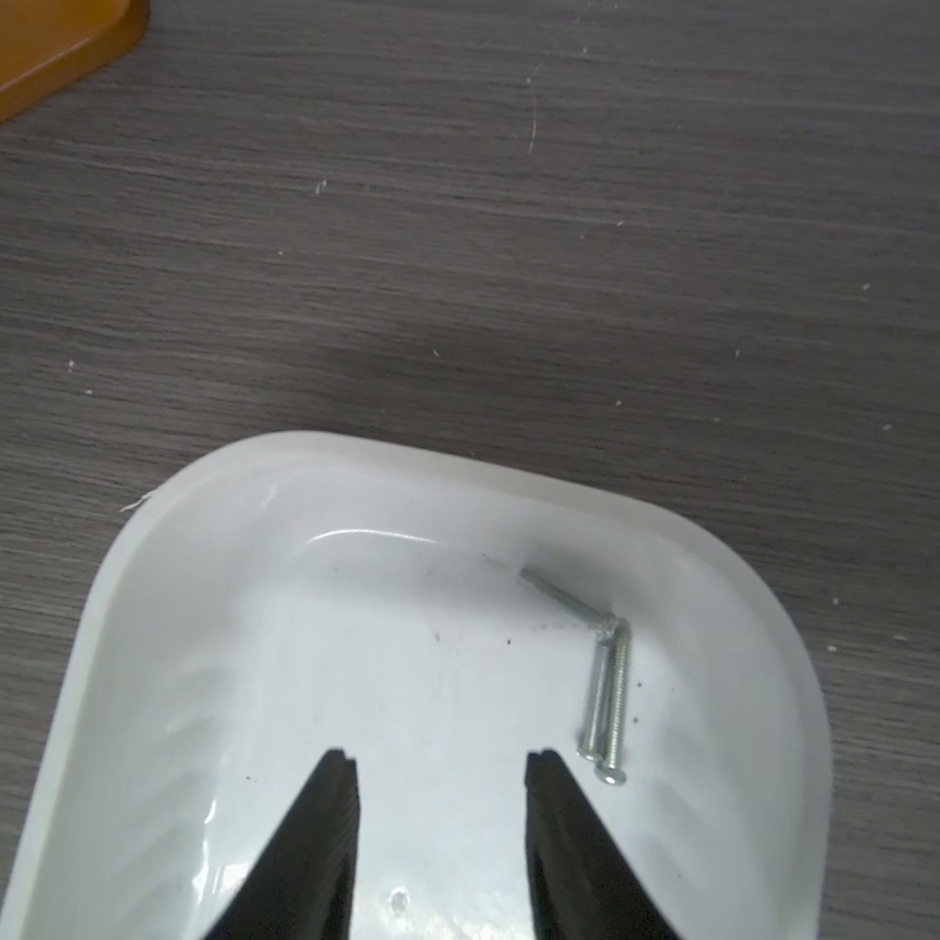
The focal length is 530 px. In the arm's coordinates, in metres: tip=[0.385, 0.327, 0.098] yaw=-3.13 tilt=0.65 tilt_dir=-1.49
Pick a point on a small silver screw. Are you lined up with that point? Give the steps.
Small silver screw: pixel (611, 771)
Going straight down, the gripper lands at: (474, 691)
Offset right in the image ≈ 0.042 m
Offset up in the image ≈ -0.021 m
Image right, in the arm's axes = (cos(yaw), sin(yaw)) = (cos(-3.13), sin(-3.13)) = (-1.000, -0.012)
Image up, in the arm's axes = (-sin(yaw), cos(yaw)) = (0.012, -1.000)
Move = offset right × image right + offset up × image up = 0.042 × (-1.000, -0.012) + (-0.021) × (0.012, -1.000) = (-0.042, 0.020) m
New position = tip + move = (0.385, 0.327) + (-0.042, 0.020) = (0.343, 0.347) m
Distance to move = √((-0.042)² + 0.020²) = 0.047 m
Lined up (within 0.02 m)? 0.047 ≥ 0.02, so no
